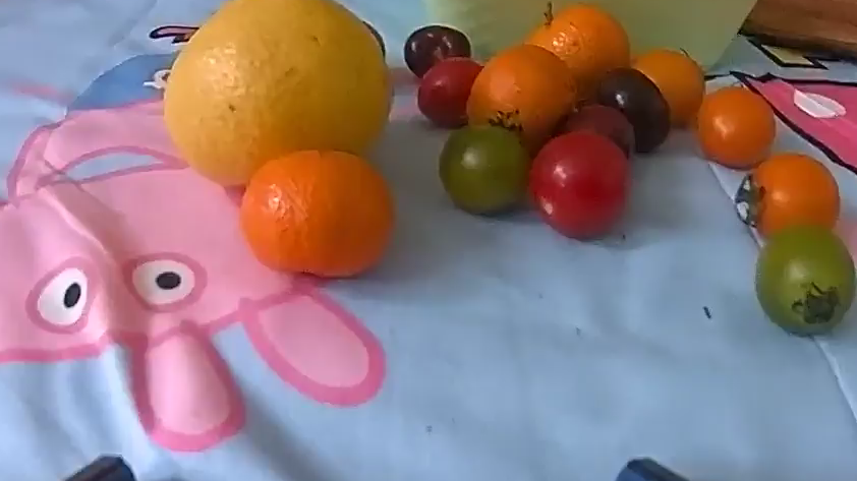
the red tomato at (578, 175) width, estimated: 28mm.
straight-line distance the large yellow citrus at (284, 69) to the green tomato at (804, 266): 144mm.
the red tomato at (578, 175) z distance from camera: 202mm.
